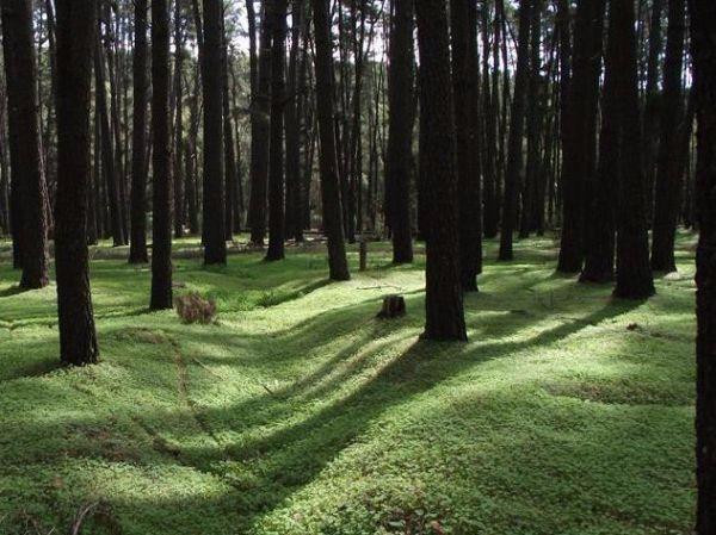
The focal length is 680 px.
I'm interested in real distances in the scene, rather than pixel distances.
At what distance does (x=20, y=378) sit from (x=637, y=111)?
30.0 ft

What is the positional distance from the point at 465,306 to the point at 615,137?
4.09m

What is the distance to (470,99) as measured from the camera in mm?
10977

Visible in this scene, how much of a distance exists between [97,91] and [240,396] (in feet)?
68.9

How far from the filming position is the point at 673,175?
13.3 metres

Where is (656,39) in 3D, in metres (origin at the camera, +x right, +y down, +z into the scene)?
(10.01, -7.63, 22.64)

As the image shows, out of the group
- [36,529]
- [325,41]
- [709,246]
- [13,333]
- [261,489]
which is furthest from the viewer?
[325,41]

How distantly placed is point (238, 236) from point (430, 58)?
26996mm

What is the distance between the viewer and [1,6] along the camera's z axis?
39.0ft

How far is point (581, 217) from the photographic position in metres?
13.8

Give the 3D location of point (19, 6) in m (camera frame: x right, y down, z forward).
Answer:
(-5.90, -4.55, 11.78)

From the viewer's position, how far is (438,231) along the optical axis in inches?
287

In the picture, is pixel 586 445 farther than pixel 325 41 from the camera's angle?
No

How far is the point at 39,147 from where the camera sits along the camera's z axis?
11.7 meters

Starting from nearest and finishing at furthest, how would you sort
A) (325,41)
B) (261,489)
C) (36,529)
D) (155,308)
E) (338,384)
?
1. (36,529)
2. (261,489)
3. (338,384)
4. (155,308)
5. (325,41)

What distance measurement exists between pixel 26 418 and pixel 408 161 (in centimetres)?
1315

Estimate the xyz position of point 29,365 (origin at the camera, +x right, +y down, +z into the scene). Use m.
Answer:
(-3.16, 0.94, 6.50)

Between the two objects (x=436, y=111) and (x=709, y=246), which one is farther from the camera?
(x=436, y=111)

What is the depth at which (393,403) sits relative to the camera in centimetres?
592

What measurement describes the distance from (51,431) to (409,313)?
207 inches

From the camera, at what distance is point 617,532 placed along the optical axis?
3.83 m

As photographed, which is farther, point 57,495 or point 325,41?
point 325,41

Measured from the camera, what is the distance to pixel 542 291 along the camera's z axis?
38.6ft
